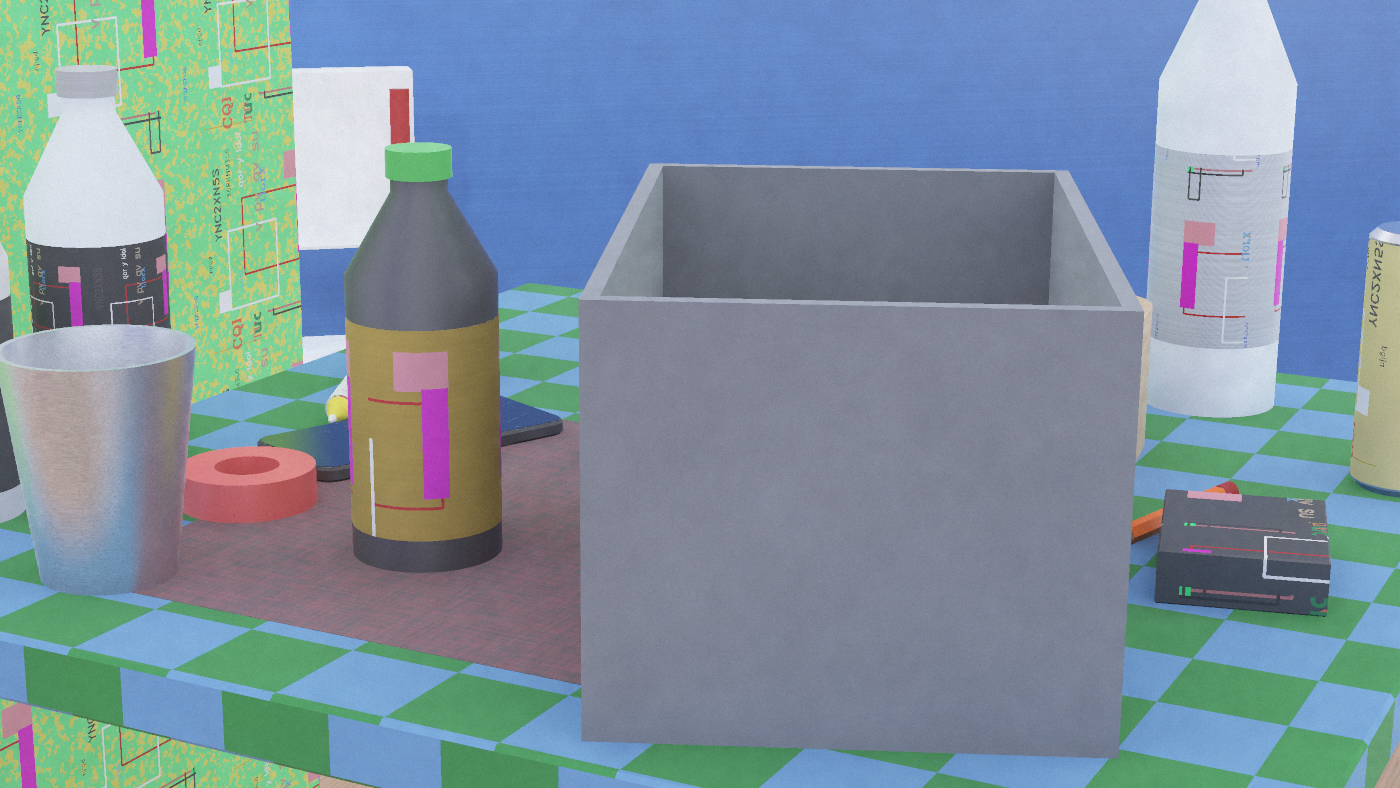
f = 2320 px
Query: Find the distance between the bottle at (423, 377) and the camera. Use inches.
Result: 40.5 inches
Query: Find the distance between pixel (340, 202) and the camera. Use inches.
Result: 131.0 inches
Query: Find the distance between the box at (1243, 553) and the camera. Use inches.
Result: 39.8 inches
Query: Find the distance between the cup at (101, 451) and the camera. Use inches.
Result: 39.2 inches
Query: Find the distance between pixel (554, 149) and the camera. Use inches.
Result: 147.7 inches
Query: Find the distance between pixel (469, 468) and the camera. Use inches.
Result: 41.3 inches
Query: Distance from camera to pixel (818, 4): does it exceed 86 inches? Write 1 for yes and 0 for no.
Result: 1
